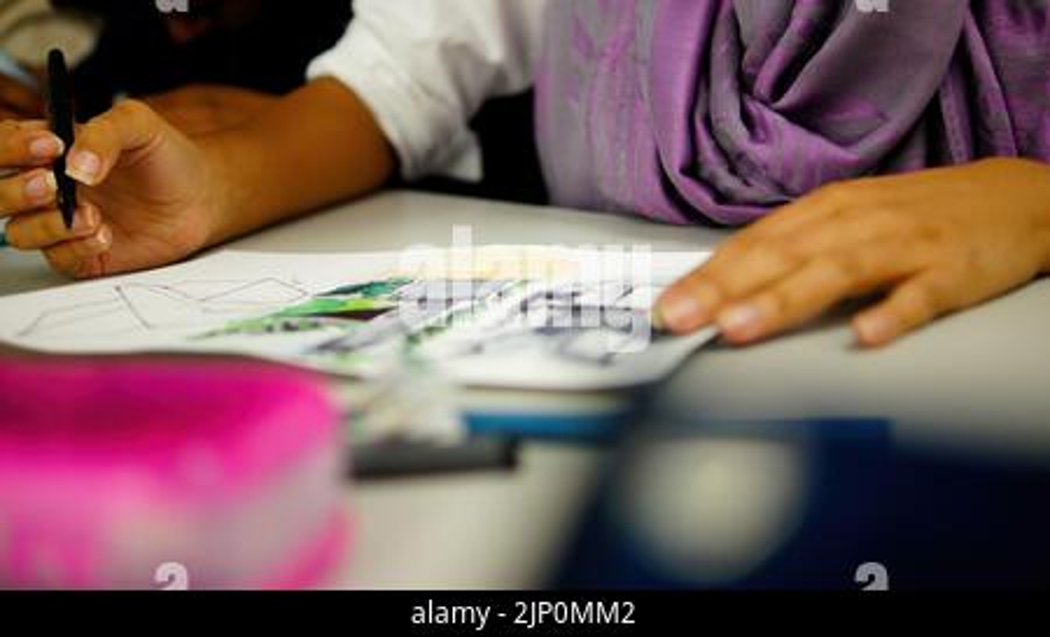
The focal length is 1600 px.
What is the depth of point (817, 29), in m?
0.965
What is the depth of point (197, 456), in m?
0.601
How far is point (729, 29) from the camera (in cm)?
99.9
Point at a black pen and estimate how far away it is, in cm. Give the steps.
Location: (61, 129)
Edges: (54, 50), (68, 227)
Apparent span = √((68 − 54)² + (227 − 50)²) = 178 px
Real span ≈ 10.0 cm
Distance = focal length × real span / apparent span = 1600 × 10.0 / 178 = 89.9 cm
